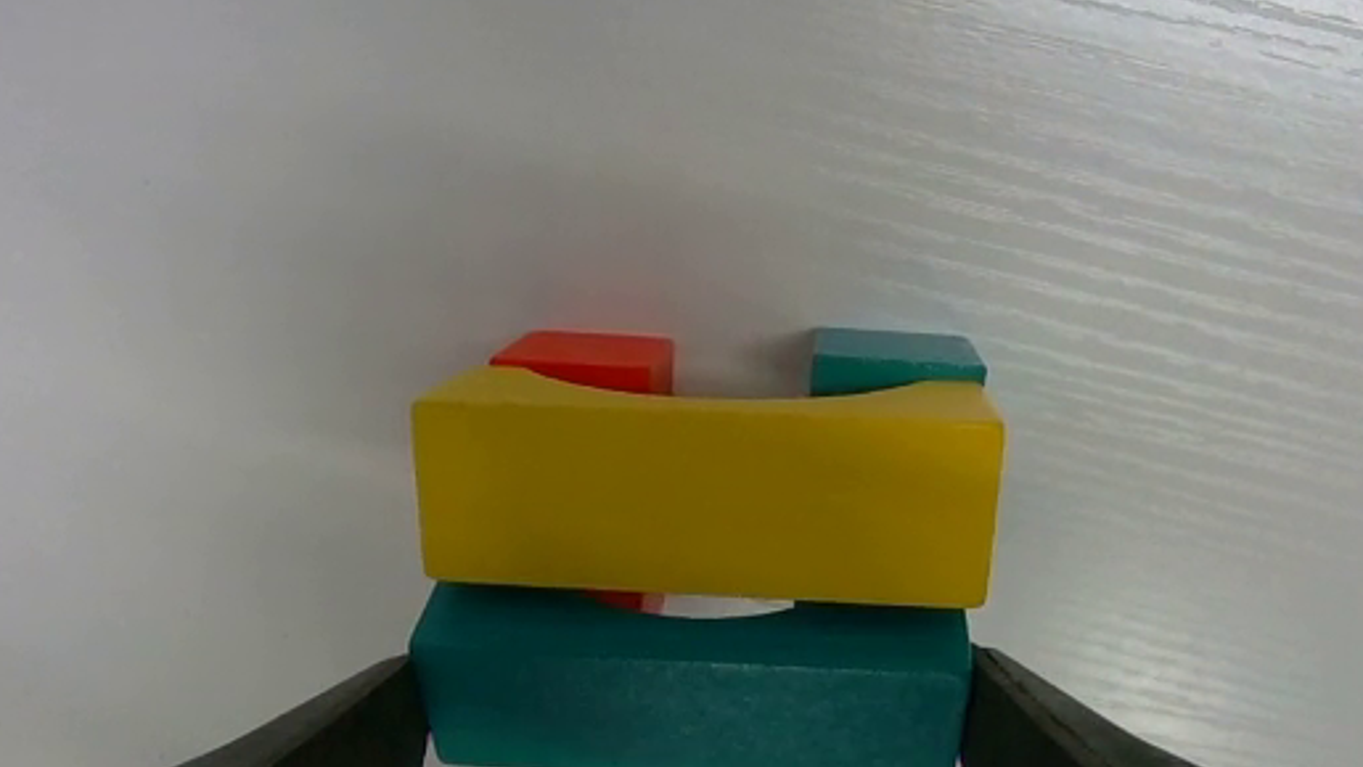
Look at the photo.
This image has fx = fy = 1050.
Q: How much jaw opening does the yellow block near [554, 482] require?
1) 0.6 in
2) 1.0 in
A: 2
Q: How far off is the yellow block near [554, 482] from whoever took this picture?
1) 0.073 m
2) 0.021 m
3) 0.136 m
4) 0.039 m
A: 3
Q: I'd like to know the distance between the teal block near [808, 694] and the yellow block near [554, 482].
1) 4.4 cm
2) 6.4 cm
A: 1
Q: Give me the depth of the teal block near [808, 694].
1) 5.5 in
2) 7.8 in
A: 1
